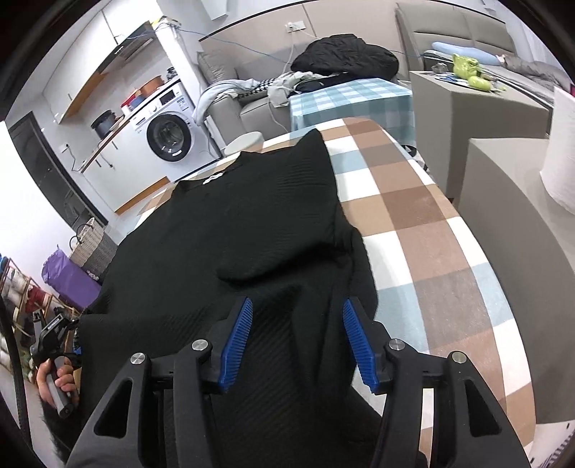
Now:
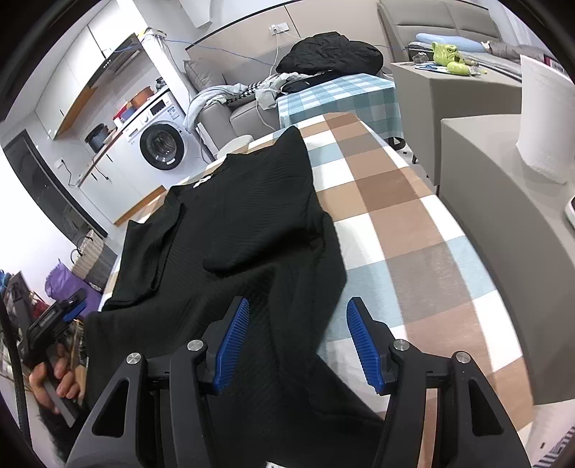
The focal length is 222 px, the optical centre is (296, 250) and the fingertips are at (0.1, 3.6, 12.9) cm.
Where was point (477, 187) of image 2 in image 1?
[501, 213]
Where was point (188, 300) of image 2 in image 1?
[199, 311]
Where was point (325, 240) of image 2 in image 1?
[354, 259]
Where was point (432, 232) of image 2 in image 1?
[458, 256]
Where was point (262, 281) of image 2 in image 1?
[284, 297]
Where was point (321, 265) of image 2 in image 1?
[353, 288]
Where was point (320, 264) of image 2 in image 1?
[351, 286]
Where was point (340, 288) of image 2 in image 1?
[372, 312]
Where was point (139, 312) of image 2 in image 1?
[142, 319]
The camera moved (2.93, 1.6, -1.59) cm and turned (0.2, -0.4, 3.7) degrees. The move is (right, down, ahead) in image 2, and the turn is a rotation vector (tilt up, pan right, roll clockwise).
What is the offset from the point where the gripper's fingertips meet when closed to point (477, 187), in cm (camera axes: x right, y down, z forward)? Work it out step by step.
In image 1: (501, 213)
Lens distortion: too large to triangulate
Depth ≈ 19.8 cm
Right of the camera ≈ 22.5 cm
Down from the camera ≈ -7.7 cm
From the fingertips = (right, down, depth) − fingertips = (22.5, -7.7, 19.8) − (0.1, 3.6, 12.9) = (22.4, -11.3, 6.9) cm
Would the fingertips close on that exact spot? no
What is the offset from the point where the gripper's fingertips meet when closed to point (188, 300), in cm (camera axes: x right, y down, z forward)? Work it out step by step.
In image 1: (199, 311)
Lens distortion: too large to triangulate
Depth ≈ 24.2 cm
Right of the camera ≈ -13.1 cm
Down from the camera ≈ 6.0 cm
From the fingertips = (right, down, depth) − fingertips = (-13.1, 6.0, 24.2) − (0.1, 3.6, 12.9) = (-13.2, 2.4, 11.3) cm
Would the fingertips close on that exact spot? no
